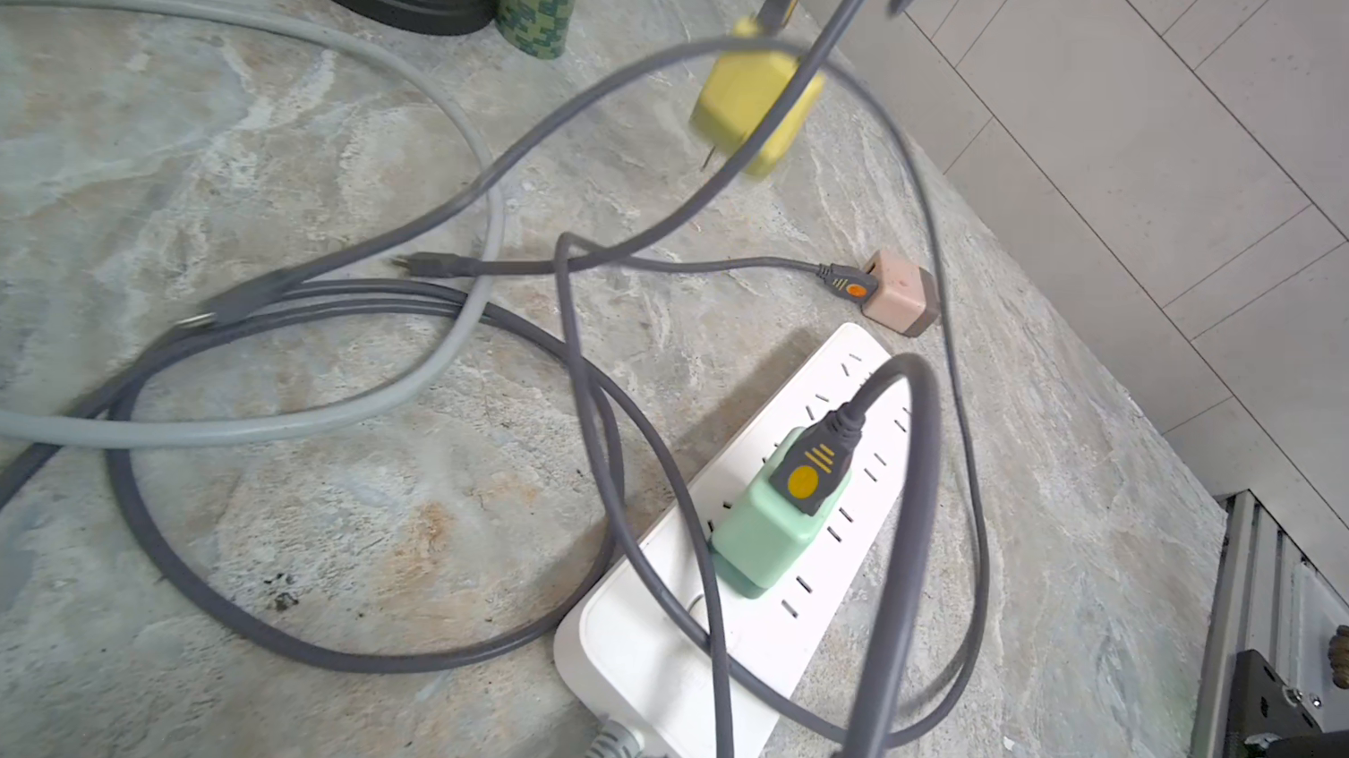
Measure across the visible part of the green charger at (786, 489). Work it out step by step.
True span ≈ 2.6 cm
Edges: (761, 470), (826, 520)
Apparent span = √((826 - 761)² + (520 - 470)²) = 82 px
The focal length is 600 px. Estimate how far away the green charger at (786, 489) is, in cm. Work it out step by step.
Distance = focal length × true span / apparent span = 600 × 2.6 / 82 = 19.0 cm
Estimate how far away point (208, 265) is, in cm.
20.3
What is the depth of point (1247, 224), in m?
0.50
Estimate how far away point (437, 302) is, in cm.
23.6
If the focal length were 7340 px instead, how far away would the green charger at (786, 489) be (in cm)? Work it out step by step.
Distance = focal length × true span / apparent span = 7340 × 2.6 / 82 = 232.7 cm
